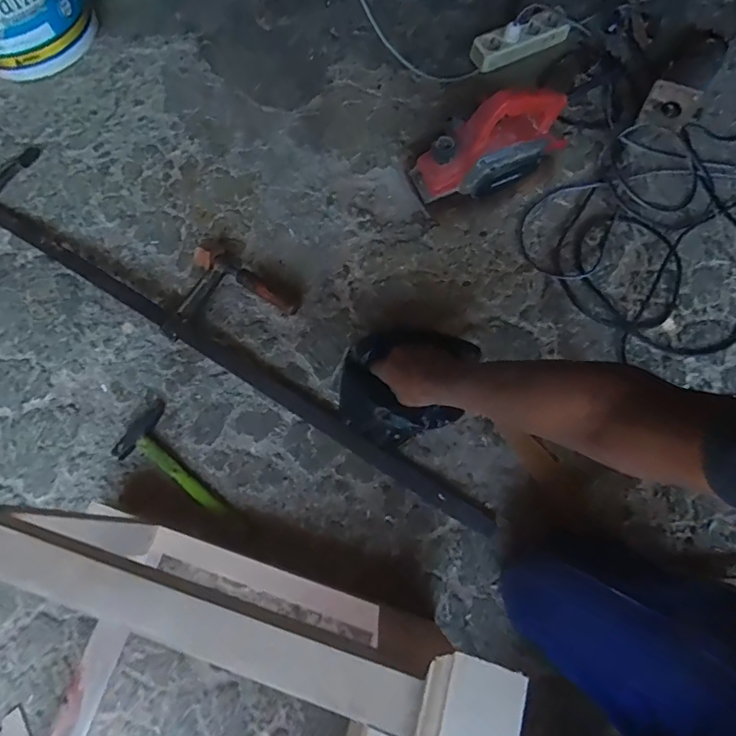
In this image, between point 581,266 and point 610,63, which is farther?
point 610,63

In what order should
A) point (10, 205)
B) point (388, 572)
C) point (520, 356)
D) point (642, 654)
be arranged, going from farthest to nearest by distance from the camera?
point (10, 205)
point (520, 356)
point (388, 572)
point (642, 654)

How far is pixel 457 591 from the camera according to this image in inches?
26.73

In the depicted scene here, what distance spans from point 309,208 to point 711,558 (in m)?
0.806

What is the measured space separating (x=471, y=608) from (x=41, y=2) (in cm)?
127.8

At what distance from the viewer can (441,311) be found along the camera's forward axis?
807 millimetres

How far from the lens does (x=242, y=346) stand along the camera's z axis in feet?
2.654

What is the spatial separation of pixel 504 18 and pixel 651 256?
2.036ft

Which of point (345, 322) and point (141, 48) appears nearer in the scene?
point (345, 322)

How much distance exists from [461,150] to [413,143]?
129 mm

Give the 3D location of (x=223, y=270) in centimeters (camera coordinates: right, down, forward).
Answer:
(-24.5, -16.5, 83.1)

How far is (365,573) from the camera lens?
0.675 m

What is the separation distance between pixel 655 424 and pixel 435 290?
19.37 inches

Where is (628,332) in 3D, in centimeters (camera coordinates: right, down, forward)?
(40.9, -5.7, 80.4)

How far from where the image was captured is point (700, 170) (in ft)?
2.824

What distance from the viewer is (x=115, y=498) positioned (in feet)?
2.391

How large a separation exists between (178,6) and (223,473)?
1.024m

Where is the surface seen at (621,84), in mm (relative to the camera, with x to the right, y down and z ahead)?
(460, -517, 905)

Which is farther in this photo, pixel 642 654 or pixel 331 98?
pixel 331 98

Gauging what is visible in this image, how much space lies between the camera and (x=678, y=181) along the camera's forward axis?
87.5cm

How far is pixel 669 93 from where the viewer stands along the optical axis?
2.818 feet

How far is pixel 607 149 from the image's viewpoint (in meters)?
0.915

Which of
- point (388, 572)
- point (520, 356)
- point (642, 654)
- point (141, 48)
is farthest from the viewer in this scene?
point (141, 48)
